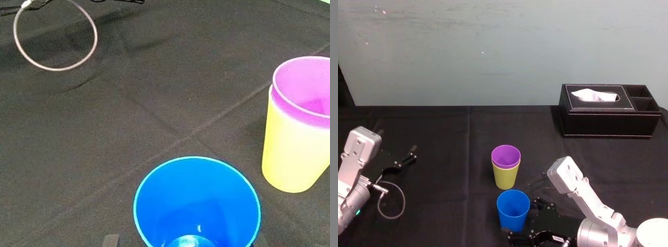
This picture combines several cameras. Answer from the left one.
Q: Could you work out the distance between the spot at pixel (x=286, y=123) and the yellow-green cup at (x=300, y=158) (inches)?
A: 1.2 inches
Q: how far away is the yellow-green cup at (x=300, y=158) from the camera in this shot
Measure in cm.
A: 21.4 centimetres
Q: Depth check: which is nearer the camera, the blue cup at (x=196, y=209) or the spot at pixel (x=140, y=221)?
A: The spot at pixel (x=140, y=221)
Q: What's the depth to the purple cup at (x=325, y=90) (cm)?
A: 23.1 centimetres
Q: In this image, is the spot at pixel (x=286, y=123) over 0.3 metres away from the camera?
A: No
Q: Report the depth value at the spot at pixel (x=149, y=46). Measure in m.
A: 0.419 metres
